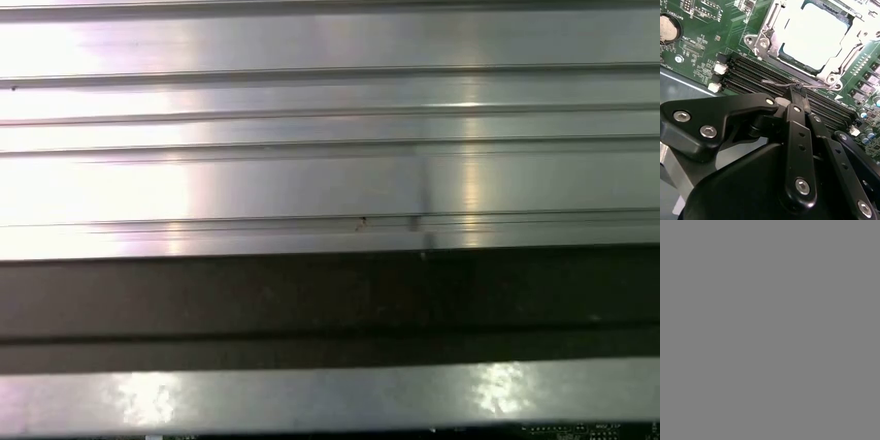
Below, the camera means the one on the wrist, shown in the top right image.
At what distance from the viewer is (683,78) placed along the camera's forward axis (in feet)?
0.61

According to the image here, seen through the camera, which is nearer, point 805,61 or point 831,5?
point 831,5

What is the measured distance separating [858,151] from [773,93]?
10.3 centimetres

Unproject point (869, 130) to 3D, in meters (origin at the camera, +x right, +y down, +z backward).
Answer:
(0.113, 0.023, -0.201)

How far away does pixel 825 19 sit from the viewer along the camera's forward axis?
138 millimetres

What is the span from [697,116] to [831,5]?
0.12 meters

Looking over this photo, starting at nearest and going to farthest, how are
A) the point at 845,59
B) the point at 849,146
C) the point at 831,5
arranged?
the point at 849,146, the point at 831,5, the point at 845,59

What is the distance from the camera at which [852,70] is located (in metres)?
0.17

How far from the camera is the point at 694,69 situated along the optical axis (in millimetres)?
181

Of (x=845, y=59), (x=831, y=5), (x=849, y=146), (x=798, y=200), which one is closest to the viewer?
(x=798, y=200)

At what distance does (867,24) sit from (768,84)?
99mm

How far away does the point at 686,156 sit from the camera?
0.07 metres

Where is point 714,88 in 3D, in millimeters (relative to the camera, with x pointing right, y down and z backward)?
(-51, -20, -170)

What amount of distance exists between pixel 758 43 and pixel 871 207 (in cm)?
13.9

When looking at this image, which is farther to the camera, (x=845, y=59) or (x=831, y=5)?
(x=845, y=59)

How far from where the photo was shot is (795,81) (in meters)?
0.18

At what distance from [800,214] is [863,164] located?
0.182 ft

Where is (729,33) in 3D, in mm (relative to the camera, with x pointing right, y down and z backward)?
(-34, -66, -159)

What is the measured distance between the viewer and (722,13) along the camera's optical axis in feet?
0.49

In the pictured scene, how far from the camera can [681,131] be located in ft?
0.23

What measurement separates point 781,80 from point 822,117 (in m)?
0.06

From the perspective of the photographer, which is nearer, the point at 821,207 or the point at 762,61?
the point at 821,207

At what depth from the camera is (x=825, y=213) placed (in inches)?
2.56
